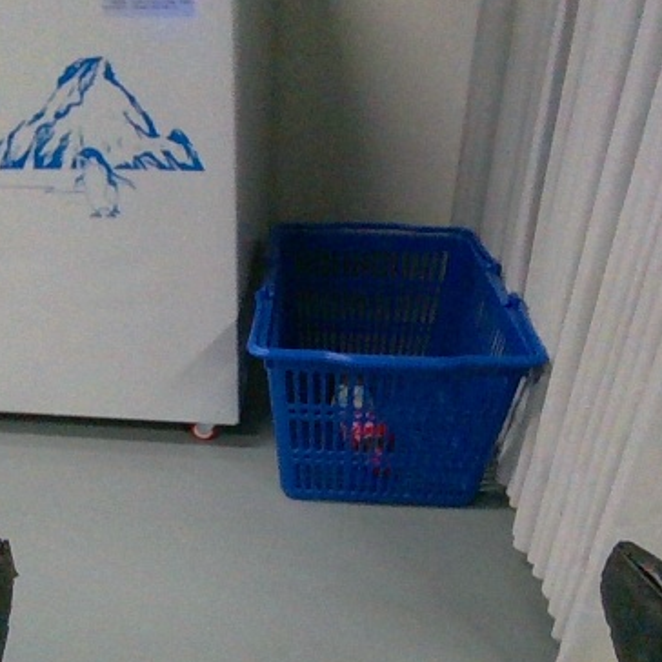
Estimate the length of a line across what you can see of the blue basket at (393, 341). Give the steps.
True span: about 29.6 cm
Edge pixels: (259, 357), (528, 371)
Span in the image = sqrt((528 - 259)^2 + (371 - 357)^2) = 269 px
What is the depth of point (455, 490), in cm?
93.1
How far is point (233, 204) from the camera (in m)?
0.844
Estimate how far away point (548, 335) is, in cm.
79.1
